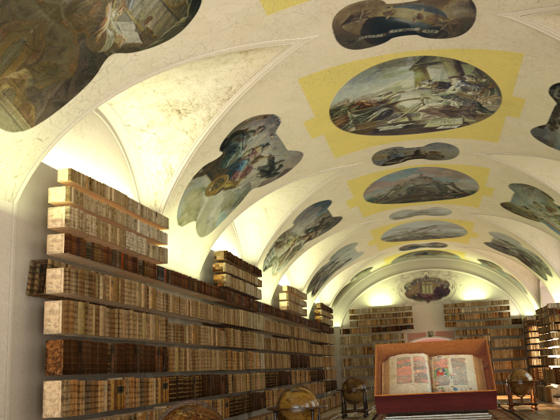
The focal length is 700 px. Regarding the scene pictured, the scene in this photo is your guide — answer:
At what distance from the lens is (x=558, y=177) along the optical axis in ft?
63.2

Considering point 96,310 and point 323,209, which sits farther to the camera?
point 323,209

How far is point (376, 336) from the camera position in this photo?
1458 inches

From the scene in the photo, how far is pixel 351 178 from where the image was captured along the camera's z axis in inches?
819

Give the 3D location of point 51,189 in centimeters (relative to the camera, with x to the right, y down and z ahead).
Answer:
(-331, -30, 1039)

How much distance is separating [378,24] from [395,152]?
7.44 meters

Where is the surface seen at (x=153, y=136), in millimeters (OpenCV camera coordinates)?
(-2446, -1419, 13751)

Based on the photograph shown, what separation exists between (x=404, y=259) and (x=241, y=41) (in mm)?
28050

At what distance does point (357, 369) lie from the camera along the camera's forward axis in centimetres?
3690

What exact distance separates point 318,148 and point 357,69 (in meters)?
3.97

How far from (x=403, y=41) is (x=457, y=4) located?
5.01 ft

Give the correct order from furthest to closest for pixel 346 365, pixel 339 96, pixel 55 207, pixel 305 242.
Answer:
1. pixel 346 365
2. pixel 305 242
3. pixel 339 96
4. pixel 55 207

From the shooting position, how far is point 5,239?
9.62 meters

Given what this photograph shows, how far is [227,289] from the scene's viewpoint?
17.8 m

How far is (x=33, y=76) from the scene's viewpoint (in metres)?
9.22

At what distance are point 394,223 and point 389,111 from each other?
504 inches

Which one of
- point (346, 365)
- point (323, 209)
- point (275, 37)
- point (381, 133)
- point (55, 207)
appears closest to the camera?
point (55, 207)

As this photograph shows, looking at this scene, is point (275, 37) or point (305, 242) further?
point (305, 242)

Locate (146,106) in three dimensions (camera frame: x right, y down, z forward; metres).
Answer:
(-2.45, -1.91, 13.15)

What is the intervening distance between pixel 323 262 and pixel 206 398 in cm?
1274

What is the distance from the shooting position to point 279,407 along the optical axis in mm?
14454

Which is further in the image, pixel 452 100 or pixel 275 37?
pixel 452 100

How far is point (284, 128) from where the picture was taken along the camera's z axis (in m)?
15.5
